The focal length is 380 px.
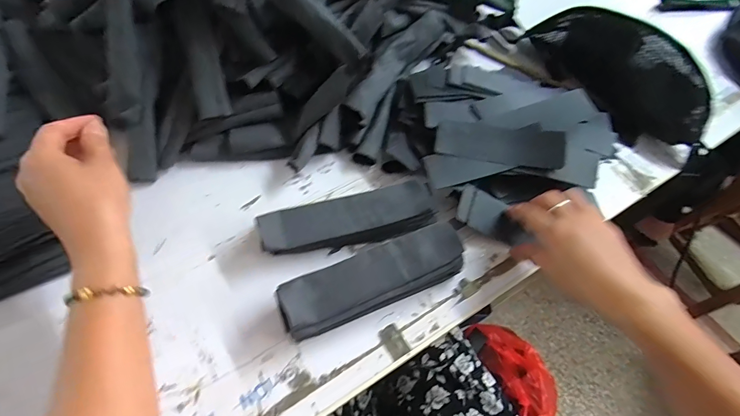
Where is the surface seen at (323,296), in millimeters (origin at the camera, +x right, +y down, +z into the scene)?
(-44, 85, 363)

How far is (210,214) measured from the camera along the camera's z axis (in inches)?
17.75

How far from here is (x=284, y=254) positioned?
1.381 ft

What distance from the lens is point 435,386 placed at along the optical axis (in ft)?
1.652

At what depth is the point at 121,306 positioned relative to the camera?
28.9 cm

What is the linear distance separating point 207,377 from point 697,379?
423 millimetres

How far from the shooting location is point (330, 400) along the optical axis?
35.5 cm

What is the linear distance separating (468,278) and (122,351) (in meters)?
0.325

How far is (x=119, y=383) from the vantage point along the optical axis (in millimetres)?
270

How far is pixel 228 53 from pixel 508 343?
88.7cm

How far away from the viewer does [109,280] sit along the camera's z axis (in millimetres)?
287

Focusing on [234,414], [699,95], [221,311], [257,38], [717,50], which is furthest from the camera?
[717,50]

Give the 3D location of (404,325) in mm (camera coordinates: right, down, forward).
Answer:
(36, 122, 395)

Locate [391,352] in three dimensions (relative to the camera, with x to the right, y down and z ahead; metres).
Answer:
(0.021, 0.144, 0.378)

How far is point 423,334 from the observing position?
39.0 cm

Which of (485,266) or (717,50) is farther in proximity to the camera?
(717,50)

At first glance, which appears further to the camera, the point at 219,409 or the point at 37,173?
the point at 219,409

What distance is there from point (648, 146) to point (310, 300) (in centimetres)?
51.8

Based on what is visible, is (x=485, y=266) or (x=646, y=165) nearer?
(x=485, y=266)

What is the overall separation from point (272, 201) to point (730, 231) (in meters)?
1.560

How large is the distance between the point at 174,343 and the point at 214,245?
0.107 meters

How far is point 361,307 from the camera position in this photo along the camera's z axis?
0.369m

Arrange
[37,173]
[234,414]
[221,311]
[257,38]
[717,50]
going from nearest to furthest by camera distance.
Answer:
[37,173]
[234,414]
[221,311]
[257,38]
[717,50]
